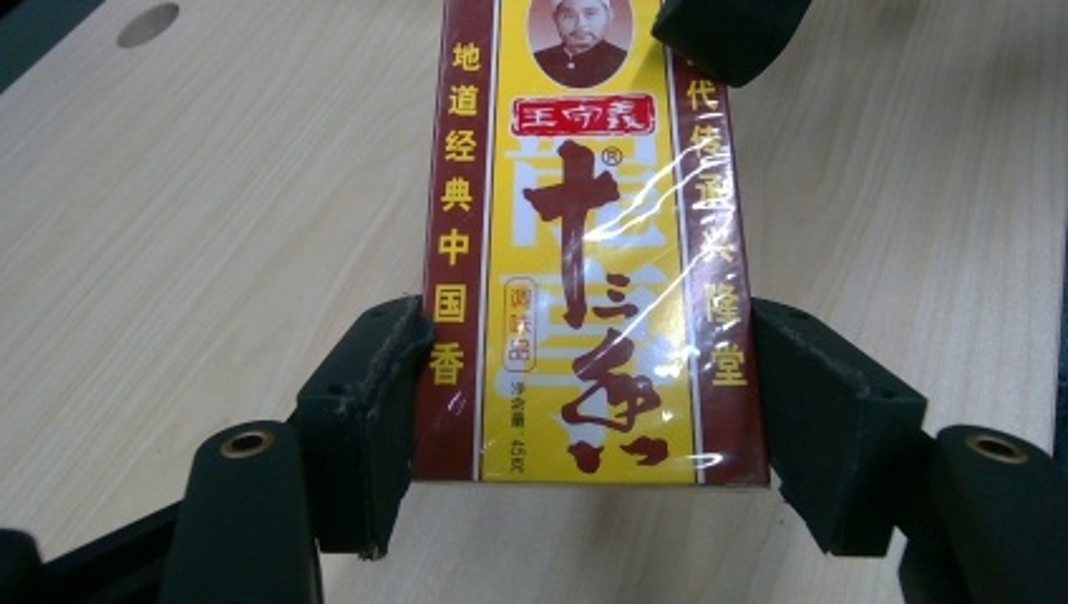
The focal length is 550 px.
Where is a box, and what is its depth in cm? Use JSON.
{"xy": [588, 383], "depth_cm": 8.4}
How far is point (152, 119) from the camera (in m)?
0.32
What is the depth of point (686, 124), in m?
0.09
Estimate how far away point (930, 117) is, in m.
0.19
